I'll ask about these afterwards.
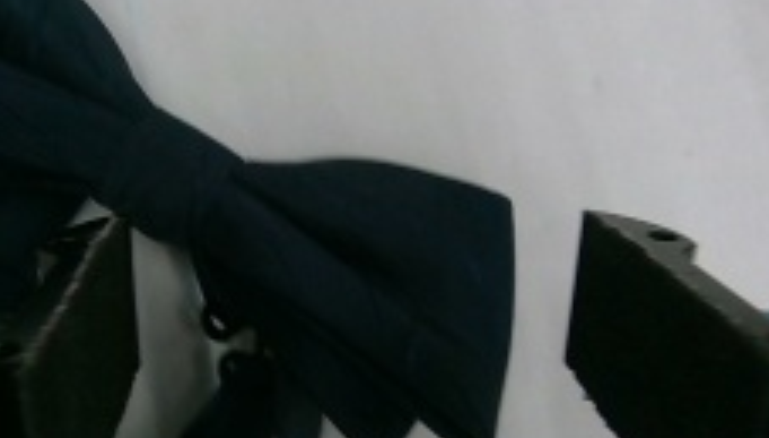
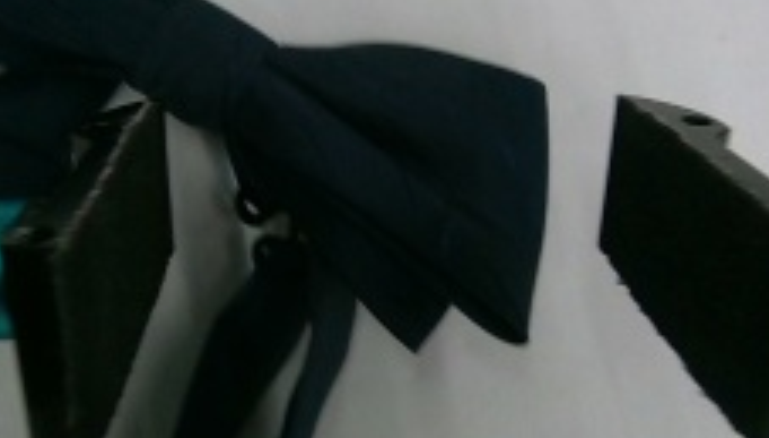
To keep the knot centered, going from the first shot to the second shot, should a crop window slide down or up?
up
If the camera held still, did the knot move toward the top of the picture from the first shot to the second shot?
yes
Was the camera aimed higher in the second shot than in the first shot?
no
